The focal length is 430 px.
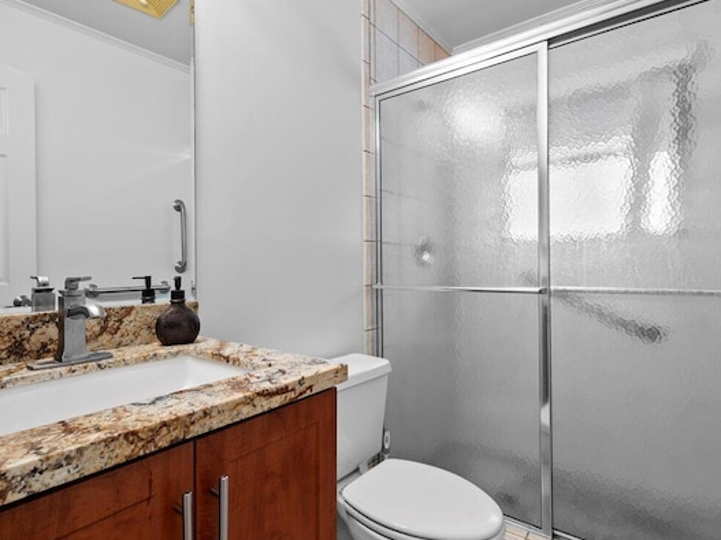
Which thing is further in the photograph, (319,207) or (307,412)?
(319,207)

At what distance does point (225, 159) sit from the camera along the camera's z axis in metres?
1.30

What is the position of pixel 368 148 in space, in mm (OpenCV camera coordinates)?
(34, -546, 1912)

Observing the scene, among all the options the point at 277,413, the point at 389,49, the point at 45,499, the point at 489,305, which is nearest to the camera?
the point at 45,499

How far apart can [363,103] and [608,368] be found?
55.3 inches

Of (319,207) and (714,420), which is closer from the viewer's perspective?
(714,420)

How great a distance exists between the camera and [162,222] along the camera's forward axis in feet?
3.80

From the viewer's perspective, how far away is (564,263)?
144 centimetres

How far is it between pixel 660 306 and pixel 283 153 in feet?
4.24

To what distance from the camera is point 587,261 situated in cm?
141

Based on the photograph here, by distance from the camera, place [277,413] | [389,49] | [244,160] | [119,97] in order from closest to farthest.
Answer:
[277,413] < [119,97] < [244,160] < [389,49]

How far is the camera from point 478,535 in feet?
3.40

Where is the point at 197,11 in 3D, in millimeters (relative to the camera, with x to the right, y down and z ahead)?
(-479, -759, 1236)

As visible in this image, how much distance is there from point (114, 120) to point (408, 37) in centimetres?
163

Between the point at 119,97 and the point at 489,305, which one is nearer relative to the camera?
the point at 119,97

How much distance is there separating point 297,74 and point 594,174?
108 cm

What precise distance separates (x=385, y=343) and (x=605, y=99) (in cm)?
122

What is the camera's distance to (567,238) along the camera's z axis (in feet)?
4.72

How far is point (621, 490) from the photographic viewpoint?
137 cm

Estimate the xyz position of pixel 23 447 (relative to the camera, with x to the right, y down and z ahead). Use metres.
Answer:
(-0.39, 0.21, 0.48)

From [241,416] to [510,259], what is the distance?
1.17 metres

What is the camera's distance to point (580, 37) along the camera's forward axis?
142cm

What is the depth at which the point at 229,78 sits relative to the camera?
132 centimetres
